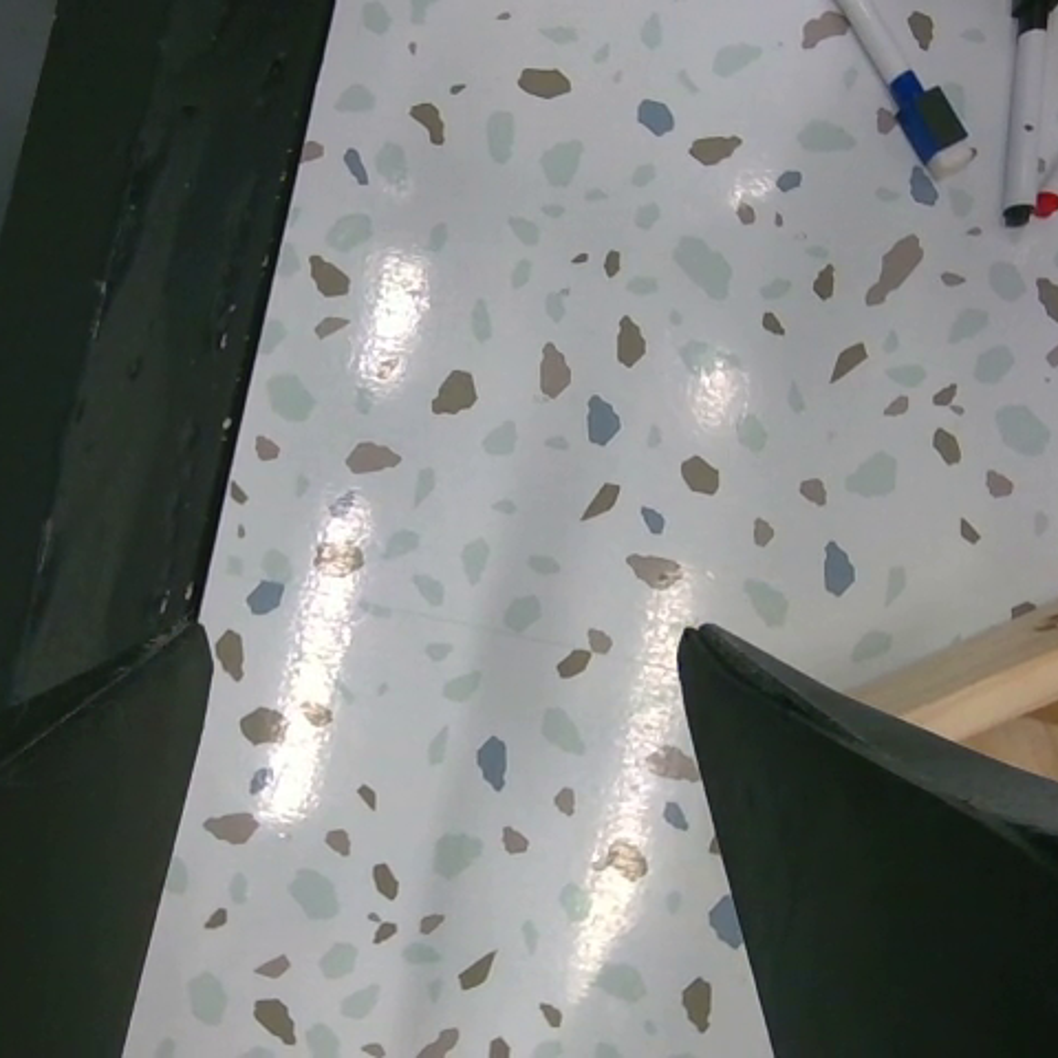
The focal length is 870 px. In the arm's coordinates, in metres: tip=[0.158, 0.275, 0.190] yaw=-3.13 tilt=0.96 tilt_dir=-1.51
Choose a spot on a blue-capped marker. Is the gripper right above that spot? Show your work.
Blue-capped marker: pixel (926, 120)
Where the gripper would land: (479, 627)
Error right in the image ≈ 0.165 m
Error up in the image ≈ 0.184 m
Image right, in the arm's axes = (cos(yaw), sin(yaw)) = (cos(-3.13), sin(-3.13)) = (-1.000, -0.012)
Image up, in the arm's axes = (-sin(yaw), cos(yaw)) = (0.012, -1.000)
Move = error right × image right + error up × image up = 0.165 × (-1.000, -0.012) + 0.184 × (0.012, -1.000) = (-0.163, -0.186) m
New position = tip + move = (0.158, 0.275) + (-0.163, -0.186) = (-0.005, 0.089) m
Distance to move = √((-0.163)² + (-0.186)²) = 0.247 m
Lined up (within 0.02 m)? 0.247 ≥ 0.02, so no
